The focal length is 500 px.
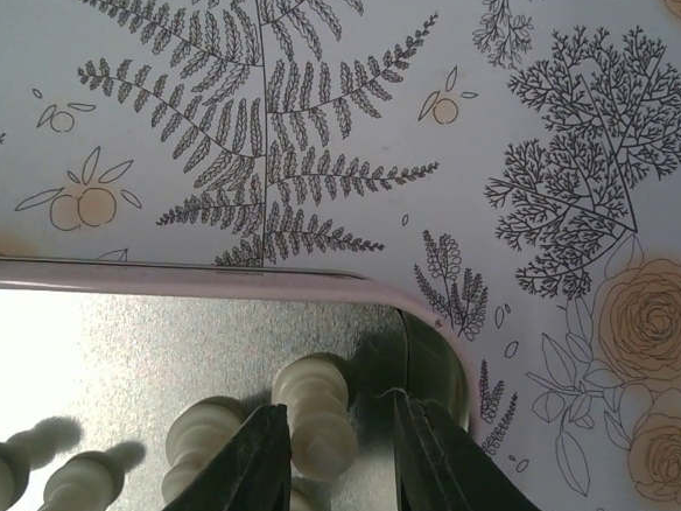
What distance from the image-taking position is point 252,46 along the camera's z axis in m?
0.14

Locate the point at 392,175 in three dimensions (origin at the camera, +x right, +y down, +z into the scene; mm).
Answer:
(15, -23, 142)

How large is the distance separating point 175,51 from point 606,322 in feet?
0.48

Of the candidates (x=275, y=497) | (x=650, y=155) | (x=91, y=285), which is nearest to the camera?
(x=275, y=497)

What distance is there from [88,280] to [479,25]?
0.13m

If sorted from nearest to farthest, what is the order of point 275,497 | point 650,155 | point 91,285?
point 275,497 < point 91,285 < point 650,155

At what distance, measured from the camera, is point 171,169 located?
13.6cm

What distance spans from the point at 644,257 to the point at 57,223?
168 millimetres

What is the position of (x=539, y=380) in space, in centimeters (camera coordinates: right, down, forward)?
(5.8, 3.7, 14.6)

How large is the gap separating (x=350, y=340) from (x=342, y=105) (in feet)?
0.21

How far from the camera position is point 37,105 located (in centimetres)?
13.3

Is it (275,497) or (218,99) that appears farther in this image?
(218,99)

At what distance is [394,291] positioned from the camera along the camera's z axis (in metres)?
0.14

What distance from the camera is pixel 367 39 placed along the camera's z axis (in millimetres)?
141

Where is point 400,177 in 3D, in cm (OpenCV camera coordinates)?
(1.7, -2.2, 14.2)

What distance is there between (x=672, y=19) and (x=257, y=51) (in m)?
0.12

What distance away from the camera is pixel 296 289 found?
5.22 inches

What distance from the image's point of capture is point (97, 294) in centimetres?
13.0

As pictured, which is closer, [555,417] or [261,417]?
[261,417]

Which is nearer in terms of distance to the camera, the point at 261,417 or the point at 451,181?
the point at 261,417

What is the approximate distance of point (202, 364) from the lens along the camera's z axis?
133 mm

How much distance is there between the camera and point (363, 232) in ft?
0.46

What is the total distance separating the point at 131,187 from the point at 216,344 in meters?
0.05
